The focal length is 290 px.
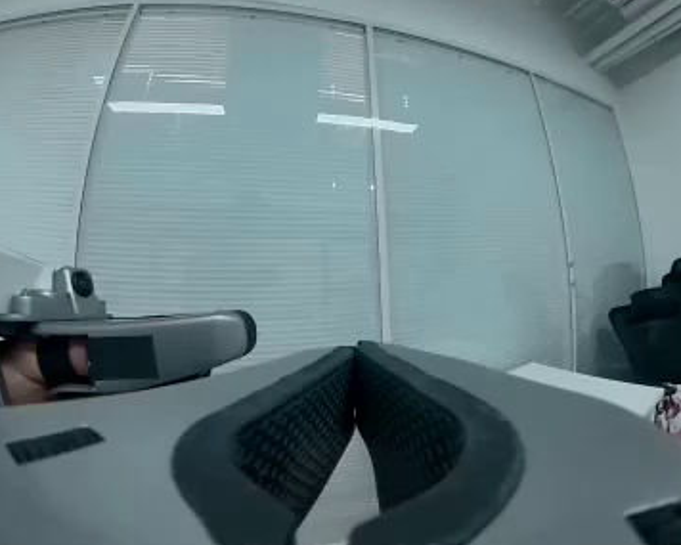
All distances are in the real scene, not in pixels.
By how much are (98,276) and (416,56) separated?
5.402 ft

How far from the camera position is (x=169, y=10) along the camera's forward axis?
33.63 inches

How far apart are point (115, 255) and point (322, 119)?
91.3 centimetres

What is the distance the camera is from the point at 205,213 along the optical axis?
0.946 m

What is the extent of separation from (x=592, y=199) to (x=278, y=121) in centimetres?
190.4

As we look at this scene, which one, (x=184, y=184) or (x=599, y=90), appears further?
(x=599, y=90)

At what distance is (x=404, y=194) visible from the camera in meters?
1.108

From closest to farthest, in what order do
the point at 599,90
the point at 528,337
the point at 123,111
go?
the point at 123,111, the point at 528,337, the point at 599,90

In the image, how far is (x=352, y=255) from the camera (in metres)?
1.065

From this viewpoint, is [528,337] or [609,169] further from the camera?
[609,169]

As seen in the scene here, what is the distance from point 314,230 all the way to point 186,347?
0.921 meters

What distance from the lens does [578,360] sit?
137.4 centimetres

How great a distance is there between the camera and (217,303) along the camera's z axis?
0.961 meters

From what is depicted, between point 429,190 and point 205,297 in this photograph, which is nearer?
point 205,297

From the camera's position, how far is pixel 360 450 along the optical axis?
103.8 centimetres

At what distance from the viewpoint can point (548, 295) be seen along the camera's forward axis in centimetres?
130.2

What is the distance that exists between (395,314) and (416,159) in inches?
25.26

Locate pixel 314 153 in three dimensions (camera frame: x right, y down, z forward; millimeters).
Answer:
(-104, -443, 1025)

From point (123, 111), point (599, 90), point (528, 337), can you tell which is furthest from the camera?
point (599, 90)

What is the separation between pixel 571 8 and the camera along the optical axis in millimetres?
1321

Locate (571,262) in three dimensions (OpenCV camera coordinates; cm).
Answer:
(126.5, 1.0, 133.9)

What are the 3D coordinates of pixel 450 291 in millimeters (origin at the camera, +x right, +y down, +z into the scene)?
(450, 91, 1161)

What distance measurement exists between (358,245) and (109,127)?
41.79 inches
